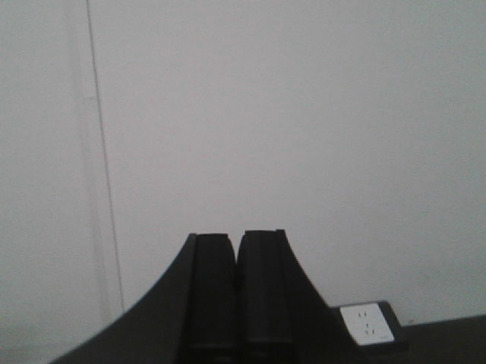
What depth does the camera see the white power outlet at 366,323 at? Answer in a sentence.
The distance from the camera to the white power outlet at 366,323 comes out to 80.2cm.
